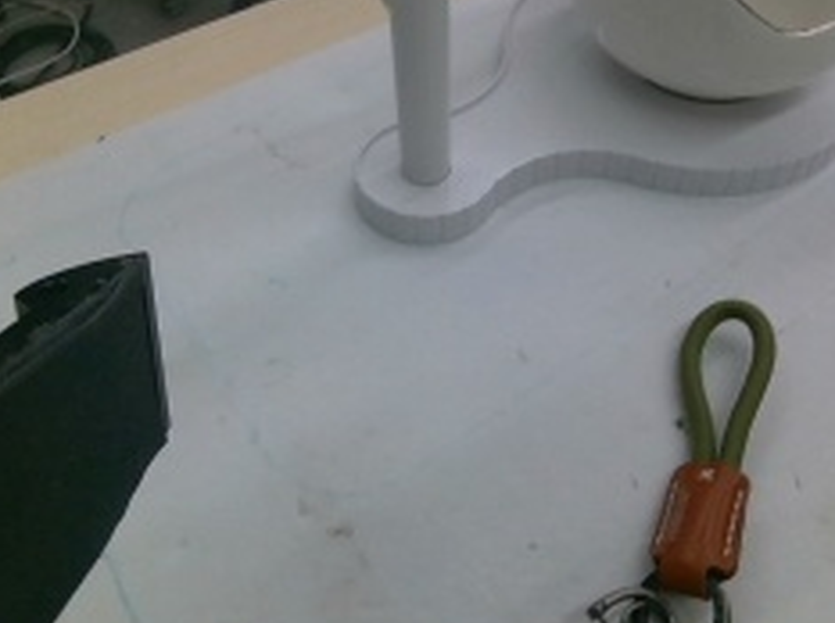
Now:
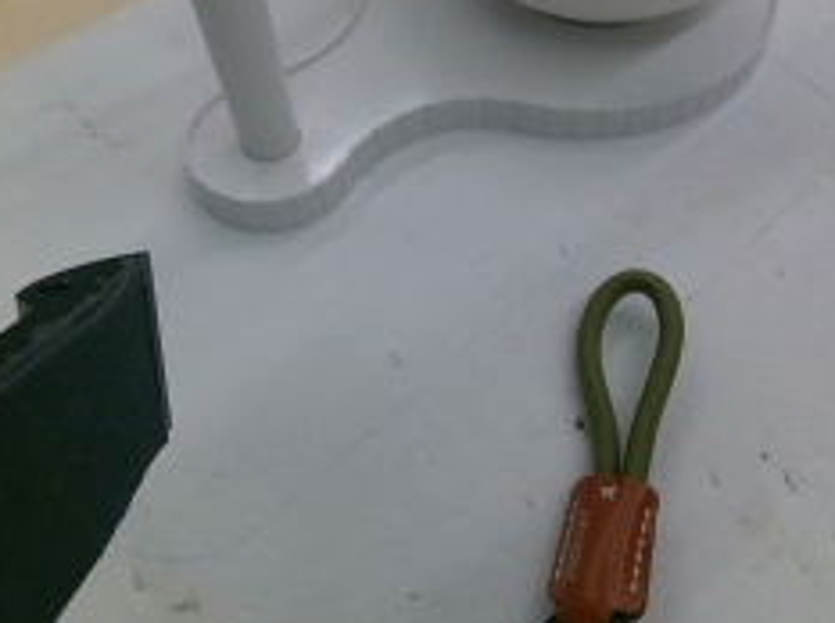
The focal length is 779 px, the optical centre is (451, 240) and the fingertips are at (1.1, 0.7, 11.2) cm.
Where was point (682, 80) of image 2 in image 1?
[779, 151]
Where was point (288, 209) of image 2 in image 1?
[439, 226]
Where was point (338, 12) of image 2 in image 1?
[484, 73]
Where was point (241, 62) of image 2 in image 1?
[422, 98]
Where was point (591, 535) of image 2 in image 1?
[691, 507]
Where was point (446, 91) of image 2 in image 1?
[575, 143]
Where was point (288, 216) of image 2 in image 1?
[437, 232]
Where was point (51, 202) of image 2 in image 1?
[238, 205]
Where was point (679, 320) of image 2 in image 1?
[771, 344]
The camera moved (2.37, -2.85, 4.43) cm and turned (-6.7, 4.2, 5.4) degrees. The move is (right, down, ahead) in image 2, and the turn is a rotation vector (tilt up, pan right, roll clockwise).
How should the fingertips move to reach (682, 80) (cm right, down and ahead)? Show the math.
Same point in image 1: (779, 151)
Lens distortion: small
Without the rotation = (779, 151) rotated by (6.7, -4.2, -5.4) degrees = (706, 33)
Shift in y = 33 - 80 = -47 px
Pixels from centre = 33 - 240 = -207 px
Depth = (focal length * move down - pixels from centre * move ahead) / shift = (779 * (-2.85) - (-207) * 4.43) / (-47) = (-2220.15 - (-917.01)) / (-47) = -1303.14 / (-47) = 27.7 cm
Right of the camera = (x - centre x) * depth / focal length = (682 - 451) * 27.7 / 779 = 8.2 cm
Down from the camera = (y - centre y) * depth / focal length = (80 - 240) * 27.7 / 779 = -5.7 cm
From the fingertips = (right, down, depth) - fingertips = (8.2, -5.7, 27.7) - (1.1, 0.7, 11.2) = (7.1, -6.4, 16.5) cm
Between the fingers? no
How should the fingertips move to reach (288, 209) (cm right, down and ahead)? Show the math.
Same point in image 1: (439, 226)
Lens distortion: small
Without the rotation = (439, 226) rotated by (6.7, -4.2, -5.4) degrees = (376, 138)
Shift in x = 376 - 288 = 88 px
Pixels from centre = 376 - 451 = -75 px
Depth = (focal length * move right - pixels from centre * move ahead) / shift = (779 * 2.37 - (-75) * 4.43) / 88 = (1846.23 - (-332.25)) / 88 = 2178.48 / 88 = 24.8 cm
Right of the camera = (x - centre x) * depth / focal length = (288 - 451) * 24.8 / 779 = -5.2 cm
Down from the camera = (y - centre y) * depth / focal length = (209 - 240) * 24.8 / 779 = -1.0 cm
From the fingertips = (right, down, depth) - fingertips = (-5.2, -1.0, 24.8) - (1.1, 0.7, 11.2) = (-6.3, -1.7, 13.6) cm
Between the fingers? no
